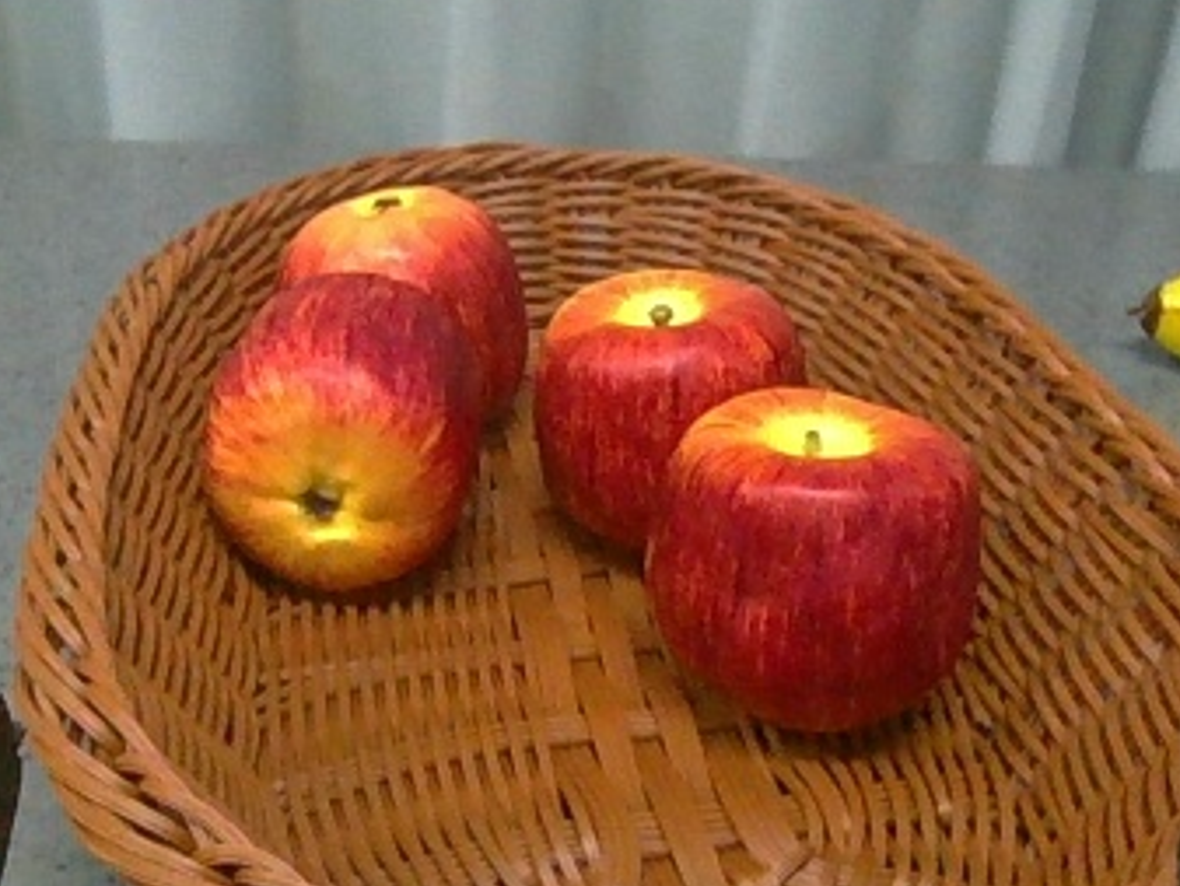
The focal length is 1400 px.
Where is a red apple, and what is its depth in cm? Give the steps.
Location: (351, 397)
Edges: (343, 274), (343, 590)
Span in pixels = 590 - 274 = 316 px
Actual span ~ 7.5 cm
Depth = focal length * actual span / span in pixels = 1400 * 7.5 / 316 = 33.2 cm
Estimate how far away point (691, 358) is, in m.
0.325
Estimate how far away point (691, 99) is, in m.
0.688
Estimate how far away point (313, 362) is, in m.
0.313
